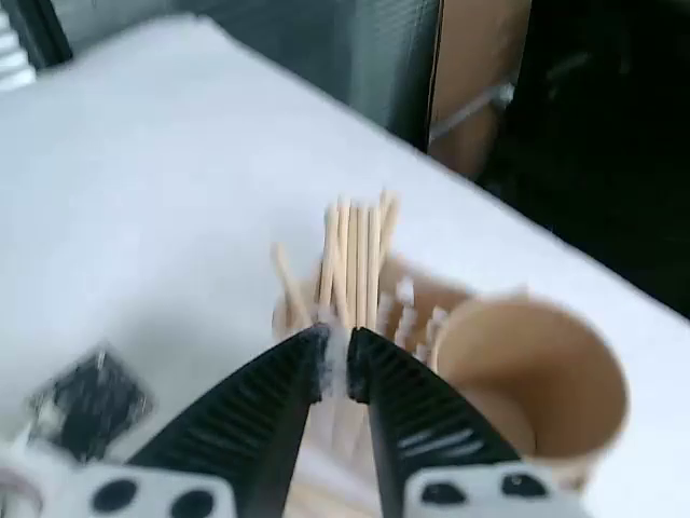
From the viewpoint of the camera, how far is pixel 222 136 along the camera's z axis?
20.57 inches

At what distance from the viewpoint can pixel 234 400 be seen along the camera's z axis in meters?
0.104

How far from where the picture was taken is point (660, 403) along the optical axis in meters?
0.396

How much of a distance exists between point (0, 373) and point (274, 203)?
262mm

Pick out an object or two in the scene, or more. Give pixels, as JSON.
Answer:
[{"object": "cup", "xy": [540, 379]}, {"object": "brown cardboard sheet", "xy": [474, 75]}]

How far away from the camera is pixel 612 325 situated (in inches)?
16.99

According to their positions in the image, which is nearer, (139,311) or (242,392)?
(242,392)

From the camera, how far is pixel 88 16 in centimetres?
58.5

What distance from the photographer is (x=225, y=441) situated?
0.301ft

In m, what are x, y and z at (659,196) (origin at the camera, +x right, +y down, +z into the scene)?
(0.396, -0.081, 0.637)

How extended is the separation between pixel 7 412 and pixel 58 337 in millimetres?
65

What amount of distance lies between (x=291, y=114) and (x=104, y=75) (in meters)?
0.220

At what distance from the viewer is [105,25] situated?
60.7 centimetres

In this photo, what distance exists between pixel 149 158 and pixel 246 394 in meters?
0.452

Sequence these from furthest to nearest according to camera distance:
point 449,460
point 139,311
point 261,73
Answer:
point 261,73 → point 139,311 → point 449,460

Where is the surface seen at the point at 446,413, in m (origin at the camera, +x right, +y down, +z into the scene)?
(0.019, 0.032, 0.100)

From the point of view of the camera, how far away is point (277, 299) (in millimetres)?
424
